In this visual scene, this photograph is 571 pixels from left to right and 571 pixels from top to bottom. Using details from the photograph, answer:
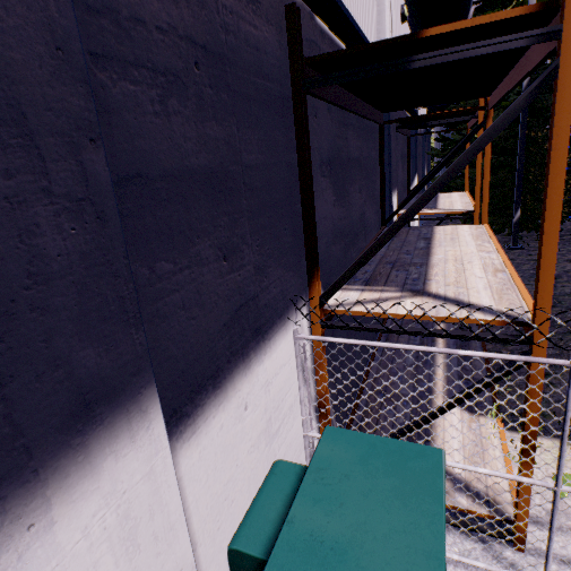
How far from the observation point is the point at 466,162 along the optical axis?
2666 mm

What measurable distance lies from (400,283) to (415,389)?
2271mm

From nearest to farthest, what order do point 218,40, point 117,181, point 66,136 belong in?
point 66,136
point 117,181
point 218,40

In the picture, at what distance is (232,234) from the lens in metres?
2.23

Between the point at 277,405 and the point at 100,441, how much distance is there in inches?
76.5

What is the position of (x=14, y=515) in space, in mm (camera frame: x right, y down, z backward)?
(-690, 581, -933)

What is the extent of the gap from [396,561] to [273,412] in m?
1.23

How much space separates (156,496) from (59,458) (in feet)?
1.68

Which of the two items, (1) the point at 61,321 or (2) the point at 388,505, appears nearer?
(1) the point at 61,321

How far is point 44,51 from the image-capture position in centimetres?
93

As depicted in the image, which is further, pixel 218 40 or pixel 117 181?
pixel 218 40

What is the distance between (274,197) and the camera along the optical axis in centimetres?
277

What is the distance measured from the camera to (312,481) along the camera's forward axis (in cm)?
248

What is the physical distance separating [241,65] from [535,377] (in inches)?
125

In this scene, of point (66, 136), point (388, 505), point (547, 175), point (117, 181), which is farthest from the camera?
point (547, 175)

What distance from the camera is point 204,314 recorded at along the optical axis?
6.55 ft

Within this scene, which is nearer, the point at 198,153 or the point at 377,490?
the point at 198,153

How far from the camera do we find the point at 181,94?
174 centimetres

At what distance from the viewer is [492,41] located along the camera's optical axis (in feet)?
7.66

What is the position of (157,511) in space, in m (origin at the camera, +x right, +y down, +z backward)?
(-0.49, 0.87, -1.42)

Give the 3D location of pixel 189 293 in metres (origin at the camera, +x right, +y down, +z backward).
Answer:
(-0.50, 0.04, -1.87)

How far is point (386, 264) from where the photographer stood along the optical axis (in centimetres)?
484

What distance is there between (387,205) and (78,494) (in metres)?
7.42
